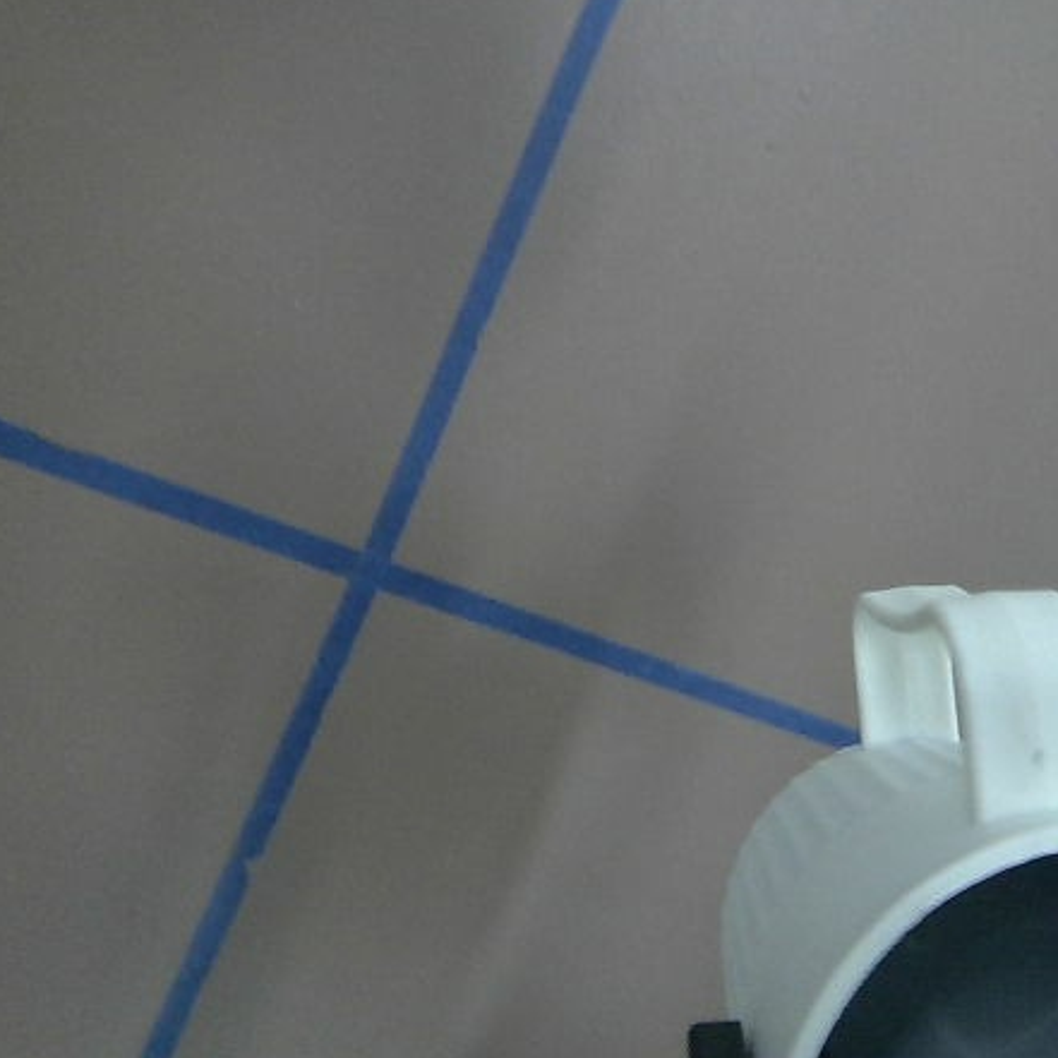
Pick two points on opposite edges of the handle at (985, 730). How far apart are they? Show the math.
True size ≈ 2.9 cm
Edges: (973, 595), (994, 820)
Size in pixels = sqrt((994 - 973)^2 + (820 - 595)^2) = 226 px
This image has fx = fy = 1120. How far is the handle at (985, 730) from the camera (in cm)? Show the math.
Distance from the camera = focal length * true size / size in pixels = 1120 * 2.9 / 226 = 14.4 cm
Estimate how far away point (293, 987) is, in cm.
37.6
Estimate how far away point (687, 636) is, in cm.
41.6
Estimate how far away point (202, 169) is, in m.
0.320
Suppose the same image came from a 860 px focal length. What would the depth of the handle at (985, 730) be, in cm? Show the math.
Distance from the camera = focal length * true size / size in pixels = 860 * 2.9 / 226 = 11.0 cm
